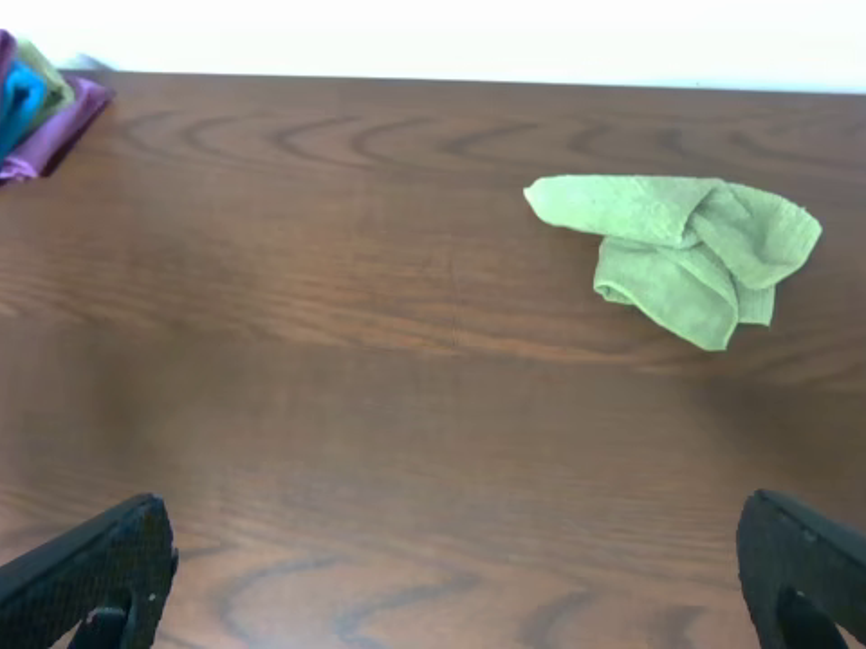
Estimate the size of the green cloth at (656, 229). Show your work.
Actual span ≈ 21.7 cm
Opposite edges: (554, 177), (773, 288)
Apparent span = √((773 - 554)² + (288 - 177)²) = 246 px
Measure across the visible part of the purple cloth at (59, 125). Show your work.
Actual span ≈ 13.8 cm
Opposite edges: (22, 178), (91, 81)
Apparent span = √((91 - 22)² + (178 - 81)²) = 119 px
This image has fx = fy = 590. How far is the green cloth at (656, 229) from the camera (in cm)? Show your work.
Distance from the camera = focal length · actual span / apparent span = 590 · 21.7 / 246 = 52.0 cm
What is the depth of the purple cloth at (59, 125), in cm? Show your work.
Distance from the camera = focal length · actual span / apparent span = 590 · 13.8 / 119 = 68.4 cm
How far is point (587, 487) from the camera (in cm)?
46.3
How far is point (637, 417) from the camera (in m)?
0.485
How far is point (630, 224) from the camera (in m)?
0.523
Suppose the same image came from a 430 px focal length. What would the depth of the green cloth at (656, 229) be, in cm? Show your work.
Distance from the camera = focal length · actual span / apparent span = 430 · 21.7 / 246 = 37.9 cm
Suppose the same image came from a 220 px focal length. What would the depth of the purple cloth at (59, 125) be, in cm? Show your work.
Distance from the camera = focal length · actual span / apparent span = 220 · 13.8 / 119 = 25.5 cm
